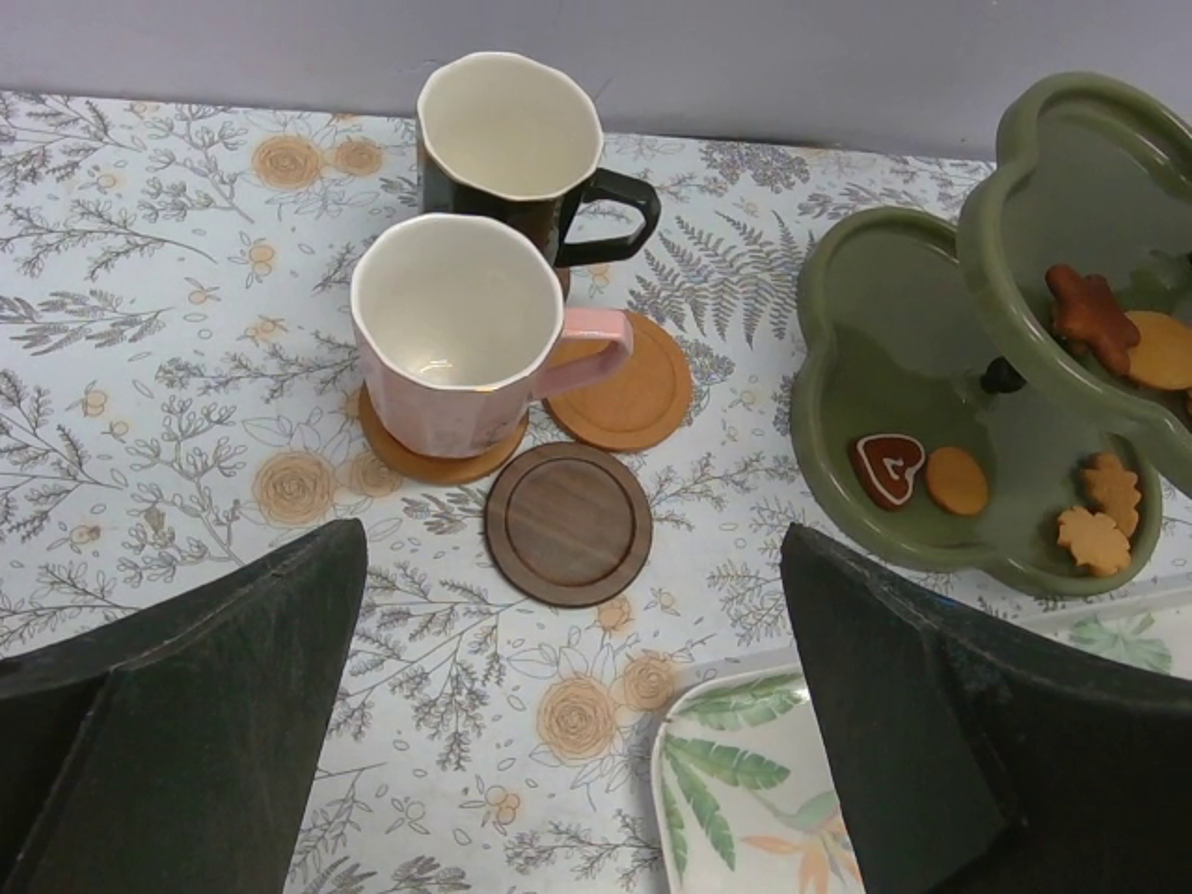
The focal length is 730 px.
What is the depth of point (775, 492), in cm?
42.4
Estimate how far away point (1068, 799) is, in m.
0.063
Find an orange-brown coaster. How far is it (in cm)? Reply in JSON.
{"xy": [630, 410], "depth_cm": 41.5}
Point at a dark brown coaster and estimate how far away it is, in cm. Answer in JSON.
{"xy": [568, 522], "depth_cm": 38.6}
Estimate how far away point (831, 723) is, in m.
0.121
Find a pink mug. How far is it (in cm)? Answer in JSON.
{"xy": [460, 317], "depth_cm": 35.3}
